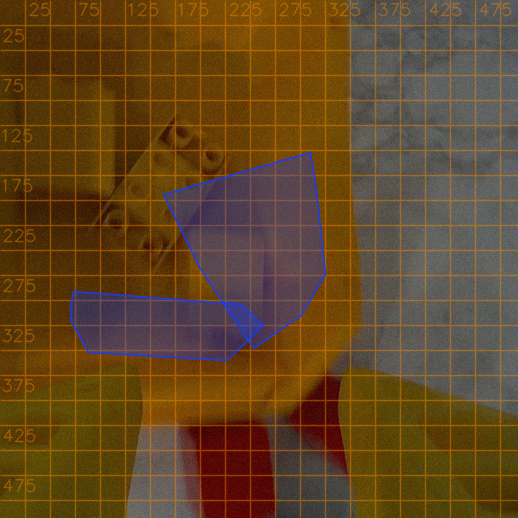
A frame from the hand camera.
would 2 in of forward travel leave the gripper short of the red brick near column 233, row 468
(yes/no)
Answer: no
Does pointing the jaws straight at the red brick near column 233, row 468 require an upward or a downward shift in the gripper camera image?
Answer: down
